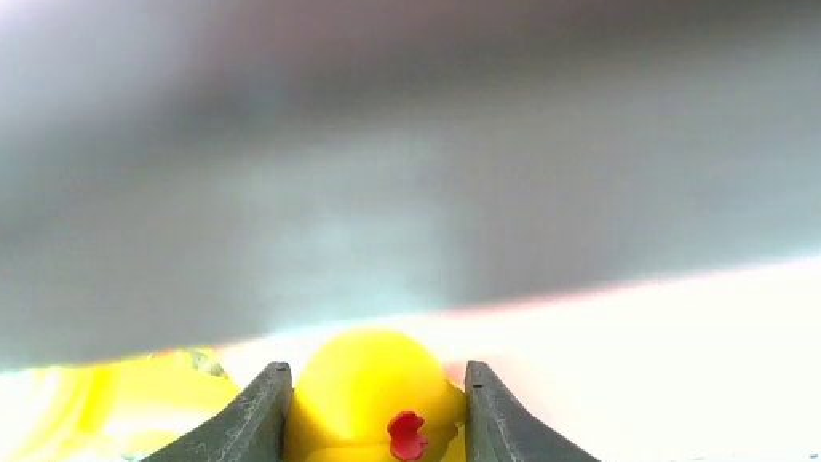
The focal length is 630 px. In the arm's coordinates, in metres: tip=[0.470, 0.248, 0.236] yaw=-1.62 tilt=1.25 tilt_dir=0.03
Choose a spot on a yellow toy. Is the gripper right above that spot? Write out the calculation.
Yellow toy: at (376, 421)
Where the gripper would land: (381, 380)
Offset right in the picture ≈ 0.005 m
Offset up in the picture ≈ -0.013 m
Picture right, in the arm's axes = (cos(yaw), sin(yaw)) = (cos(-1.62), sin(-1.62)) = (-0.049, -0.999)
Picture up, in the arm's axes = (-sin(yaw), cos(yaw)) = (0.999, -0.049)
Move = offset right × picture right + offset up × picture up = 0.005 × (-0.049, -0.999) + (-0.013) × (0.999, -0.049) = (-0.013, -0.004) m
Target = tip + move = (0.470, 0.248) + (-0.013, -0.004) = (0.457, 0.244) m
Length of the move = √((-0.013)² + (-0.004)²) = 0.014 m
Lined up (within 0.02 m)? 0.014 < 0.02, so yes
